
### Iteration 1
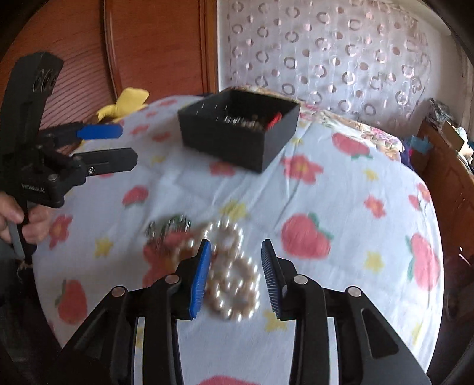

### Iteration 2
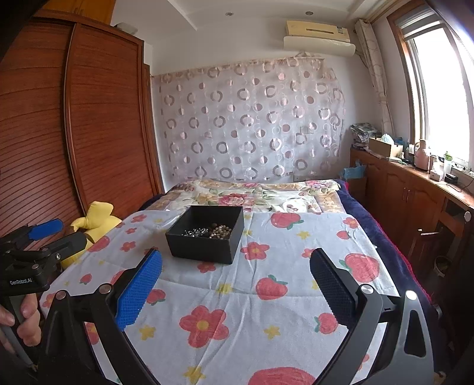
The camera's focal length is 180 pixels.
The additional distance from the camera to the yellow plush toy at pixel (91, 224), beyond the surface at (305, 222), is 19 cm.
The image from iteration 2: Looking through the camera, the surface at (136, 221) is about 50 cm away.
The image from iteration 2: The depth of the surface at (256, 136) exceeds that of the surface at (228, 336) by 186 cm.
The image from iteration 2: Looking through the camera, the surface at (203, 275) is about 29 cm away.
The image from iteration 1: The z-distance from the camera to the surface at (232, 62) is 176 cm.
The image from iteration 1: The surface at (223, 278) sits 13 cm from the camera.
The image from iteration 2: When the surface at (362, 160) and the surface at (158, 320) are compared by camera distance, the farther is the surface at (362, 160).
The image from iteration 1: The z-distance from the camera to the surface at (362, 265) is 13 cm.
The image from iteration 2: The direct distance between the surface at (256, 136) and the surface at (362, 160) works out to 126 cm.
